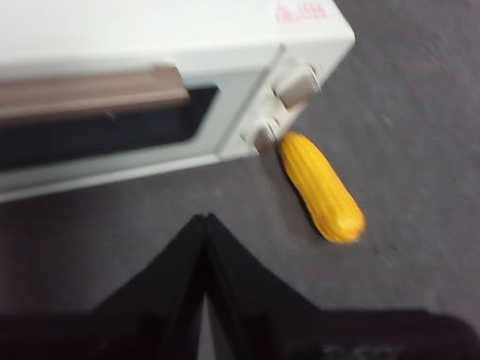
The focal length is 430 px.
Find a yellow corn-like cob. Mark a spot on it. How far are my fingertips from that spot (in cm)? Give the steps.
Where the fingertips would meet: pixel (207, 245), depth ≈ 12.3 cm
Yellow corn-like cob: pixel (337, 216), depth ≈ 43.6 cm
Forward = object depth - fingertip depth = 43.6 - 12.3 = 31.3 cm
Right of the fingertips ≈ 13.3 cm
Down from the fingertips ≈ 4.6 cm
Straight-line distance = √(forward² + right² + down²) = √(31.3² + 13.3² + 4.6²) = 34.3 cm
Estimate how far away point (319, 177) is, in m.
0.458
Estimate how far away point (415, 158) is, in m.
0.561
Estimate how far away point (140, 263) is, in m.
0.400
